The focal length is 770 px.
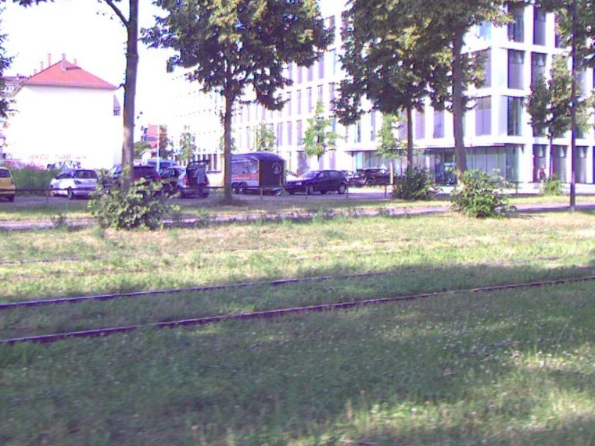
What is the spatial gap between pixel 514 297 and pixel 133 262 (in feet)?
15.5

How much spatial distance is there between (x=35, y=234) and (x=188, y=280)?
498cm

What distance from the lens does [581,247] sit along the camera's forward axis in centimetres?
1295

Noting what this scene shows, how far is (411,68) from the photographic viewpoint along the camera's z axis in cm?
3527

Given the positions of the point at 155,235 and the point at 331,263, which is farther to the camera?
the point at 155,235

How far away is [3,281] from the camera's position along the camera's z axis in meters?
8.13

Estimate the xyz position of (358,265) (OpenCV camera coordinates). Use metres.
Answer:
(0.75, 0.53, 10.47)

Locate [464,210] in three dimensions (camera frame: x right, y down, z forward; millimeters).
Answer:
(4101, -337, 20503)

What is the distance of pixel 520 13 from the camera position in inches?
2434

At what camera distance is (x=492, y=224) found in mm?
17719

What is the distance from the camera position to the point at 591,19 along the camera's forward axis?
27629mm

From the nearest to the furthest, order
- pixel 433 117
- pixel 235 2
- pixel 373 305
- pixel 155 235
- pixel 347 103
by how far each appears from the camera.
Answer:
pixel 373 305 < pixel 155 235 < pixel 235 2 < pixel 347 103 < pixel 433 117

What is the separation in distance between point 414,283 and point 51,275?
408 cm

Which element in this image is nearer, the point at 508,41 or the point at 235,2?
the point at 235,2

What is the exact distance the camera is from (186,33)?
26.9 metres

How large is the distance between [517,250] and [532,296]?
4.40 metres

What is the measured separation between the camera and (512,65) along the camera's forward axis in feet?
203

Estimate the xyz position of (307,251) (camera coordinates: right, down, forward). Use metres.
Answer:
(0.12, 0.39, 11.75)

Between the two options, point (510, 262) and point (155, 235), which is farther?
point (155, 235)

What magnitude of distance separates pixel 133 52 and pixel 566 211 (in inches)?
491

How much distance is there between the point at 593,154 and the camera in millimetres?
69085

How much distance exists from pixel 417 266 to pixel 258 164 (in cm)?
3301

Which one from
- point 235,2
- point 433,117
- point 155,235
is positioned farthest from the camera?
point 433,117
